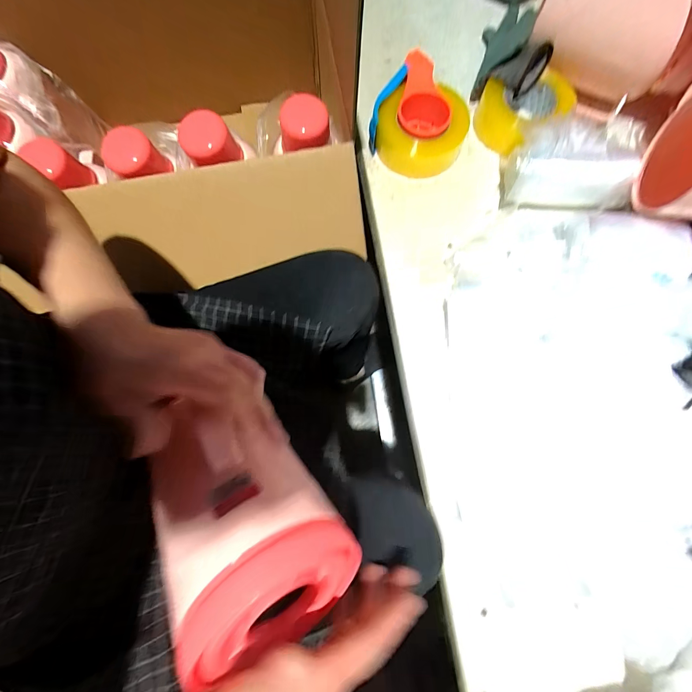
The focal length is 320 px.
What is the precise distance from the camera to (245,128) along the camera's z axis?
2.566 ft

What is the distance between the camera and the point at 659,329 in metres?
0.386

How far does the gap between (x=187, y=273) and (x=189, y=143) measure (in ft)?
0.679

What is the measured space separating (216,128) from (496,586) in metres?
0.714

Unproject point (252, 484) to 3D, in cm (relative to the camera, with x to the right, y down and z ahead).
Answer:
(-7.3, 10.7, 24.5)

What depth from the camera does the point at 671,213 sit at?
0.363 meters

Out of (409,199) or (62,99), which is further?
(62,99)

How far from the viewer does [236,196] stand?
47.7cm

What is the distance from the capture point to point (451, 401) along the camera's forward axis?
43.1cm

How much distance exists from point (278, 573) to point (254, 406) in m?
0.111

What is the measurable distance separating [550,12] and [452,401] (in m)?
0.561

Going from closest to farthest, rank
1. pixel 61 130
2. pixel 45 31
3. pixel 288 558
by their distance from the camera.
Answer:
pixel 288 558 < pixel 61 130 < pixel 45 31

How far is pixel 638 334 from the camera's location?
0.395 metres

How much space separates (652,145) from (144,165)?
2.354 ft

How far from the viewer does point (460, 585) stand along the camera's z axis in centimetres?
36.8

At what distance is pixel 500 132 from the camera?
0.496 m

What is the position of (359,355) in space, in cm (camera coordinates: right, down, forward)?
(2.6, 1.7, 59.7)

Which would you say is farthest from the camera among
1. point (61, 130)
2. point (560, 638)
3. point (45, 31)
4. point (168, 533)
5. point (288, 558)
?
point (45, 31)

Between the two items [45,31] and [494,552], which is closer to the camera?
[494,552]

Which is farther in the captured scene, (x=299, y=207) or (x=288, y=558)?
(x=299, y=207)

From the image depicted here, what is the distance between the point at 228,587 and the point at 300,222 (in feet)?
1.488

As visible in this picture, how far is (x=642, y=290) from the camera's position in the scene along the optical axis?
39.2 centimetres

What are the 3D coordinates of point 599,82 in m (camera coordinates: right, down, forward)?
(0.404, -0.420, 0.505)
